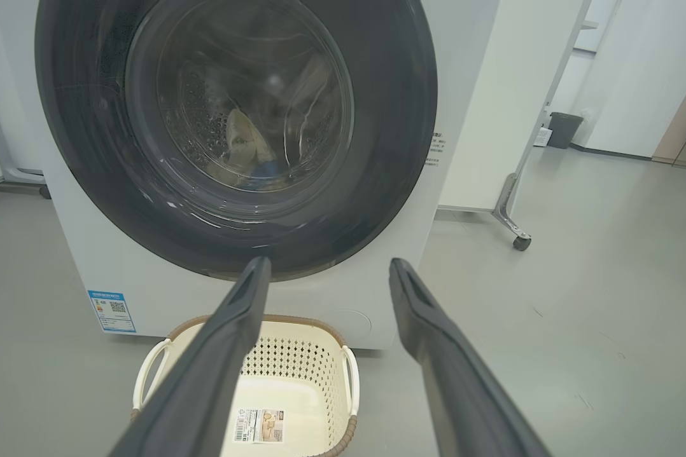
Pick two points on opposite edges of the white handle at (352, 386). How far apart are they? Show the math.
Real size ≈ 9.2 cm
Endpoints: (349, 348), (355, 414)
Size in the image = √((355 − 349)² + (414 − 348)²) = 66 px
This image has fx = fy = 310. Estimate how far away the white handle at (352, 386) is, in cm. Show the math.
Distance from the camera = focal length × real size ÷ size in the image = 310 × 9.2 ÷ 66 = 43.2 cm
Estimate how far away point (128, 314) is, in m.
0.580
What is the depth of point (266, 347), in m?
0.558
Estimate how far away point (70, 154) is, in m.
0.377
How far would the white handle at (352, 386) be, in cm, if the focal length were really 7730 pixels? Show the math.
Distance from the camera = focal length × real size ÷ size in the image = 7730 × 9.2 ÷ 66 = 1077.5 cm
